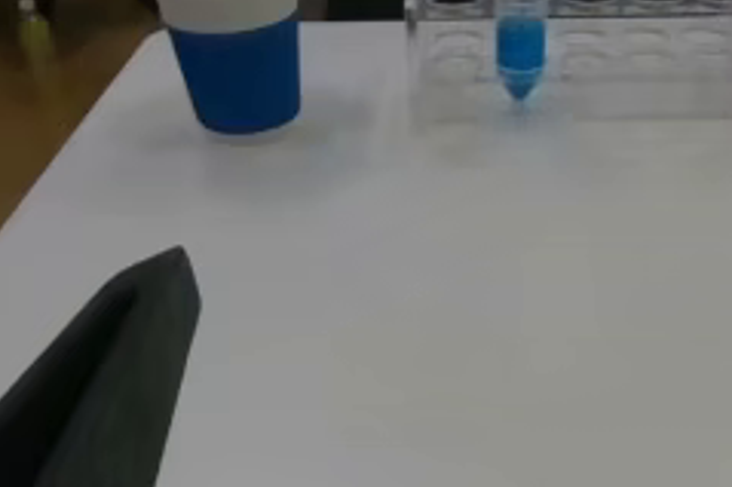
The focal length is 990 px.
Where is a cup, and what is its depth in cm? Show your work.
Position in the image: (249, 68)
Opposite edges: (172, 40), (294, 36)
Size in pixels = √((294 - 172)² + (40 - 36)²) = 122 px
Physical size ≈ 6.3 cm
Distance = focal length · physical size / size in pixels = 990 · 6.3 / 122 = 51.1 cm
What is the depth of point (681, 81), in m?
0.565
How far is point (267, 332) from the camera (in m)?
0.416
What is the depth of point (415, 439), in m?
0.365
